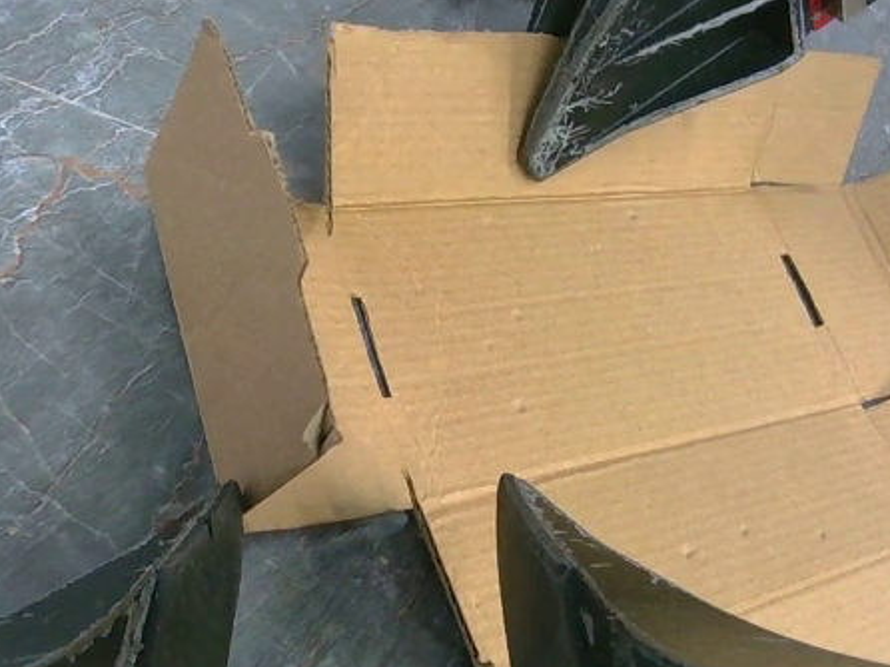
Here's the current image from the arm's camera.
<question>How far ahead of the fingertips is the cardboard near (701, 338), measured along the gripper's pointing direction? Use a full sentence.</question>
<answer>Depth-wise, along the approach, the cardboard near (701, 338) lies in front of the fingers by 9.7 cm.</answer>
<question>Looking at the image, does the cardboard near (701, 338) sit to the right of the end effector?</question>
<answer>Yep</answer>
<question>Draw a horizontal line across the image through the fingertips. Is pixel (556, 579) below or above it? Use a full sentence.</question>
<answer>Pixel (556, 579) appears below the fingertips in the image.</answer>
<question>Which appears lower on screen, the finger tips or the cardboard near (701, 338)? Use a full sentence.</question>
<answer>In the image, the finger tips appear lower than the cardboard near (701, 338).</answer>
